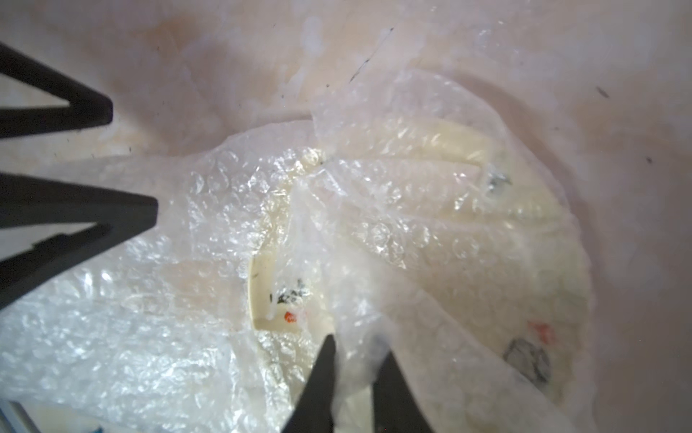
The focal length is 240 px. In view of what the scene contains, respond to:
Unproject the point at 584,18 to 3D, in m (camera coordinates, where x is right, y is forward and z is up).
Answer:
(0.119, 0.120, 0.091)

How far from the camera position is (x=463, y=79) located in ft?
0.425

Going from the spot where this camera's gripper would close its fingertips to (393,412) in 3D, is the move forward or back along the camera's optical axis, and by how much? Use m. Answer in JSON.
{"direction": "back", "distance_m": 0.035}

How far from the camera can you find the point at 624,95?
0.114 m

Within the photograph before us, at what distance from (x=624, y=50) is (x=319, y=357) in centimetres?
18.7

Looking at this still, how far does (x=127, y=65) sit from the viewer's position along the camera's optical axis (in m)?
0.187

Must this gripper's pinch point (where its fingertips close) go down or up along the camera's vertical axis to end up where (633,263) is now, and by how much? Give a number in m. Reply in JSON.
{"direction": "up", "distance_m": 0.030}

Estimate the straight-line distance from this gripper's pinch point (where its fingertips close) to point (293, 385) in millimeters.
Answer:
63

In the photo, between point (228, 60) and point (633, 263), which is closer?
point (633, 263)

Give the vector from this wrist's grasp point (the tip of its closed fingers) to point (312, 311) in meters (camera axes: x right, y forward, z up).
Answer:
(-0.020, 0.038, 0.000)

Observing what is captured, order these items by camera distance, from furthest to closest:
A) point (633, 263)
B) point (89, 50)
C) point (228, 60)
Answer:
point (89, 50) > point (228, 60) > point (633, 263)

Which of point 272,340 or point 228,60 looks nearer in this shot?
point 272,340

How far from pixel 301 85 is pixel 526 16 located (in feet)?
0.416

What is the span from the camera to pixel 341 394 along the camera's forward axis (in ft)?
0.237

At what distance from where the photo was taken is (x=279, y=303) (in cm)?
13.7

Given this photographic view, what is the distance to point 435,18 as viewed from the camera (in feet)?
0.448

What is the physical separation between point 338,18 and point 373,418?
0.186 m

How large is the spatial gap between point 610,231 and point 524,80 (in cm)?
7.9

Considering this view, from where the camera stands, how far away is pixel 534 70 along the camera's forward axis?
0.123 meters

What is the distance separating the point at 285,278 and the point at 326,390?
3.03 inches

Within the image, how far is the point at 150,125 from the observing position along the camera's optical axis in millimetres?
177

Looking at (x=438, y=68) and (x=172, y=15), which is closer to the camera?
(x=438, y=68)

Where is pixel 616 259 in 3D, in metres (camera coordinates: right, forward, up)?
(0.123, 0.110, -0.020)

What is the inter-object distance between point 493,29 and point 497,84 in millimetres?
30

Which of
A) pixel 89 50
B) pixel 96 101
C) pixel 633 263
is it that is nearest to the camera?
pixel 633 263

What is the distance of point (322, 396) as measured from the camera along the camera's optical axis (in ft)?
0.211

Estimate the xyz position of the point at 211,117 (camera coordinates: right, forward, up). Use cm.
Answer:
(-9.2, 16.5, 6.1)
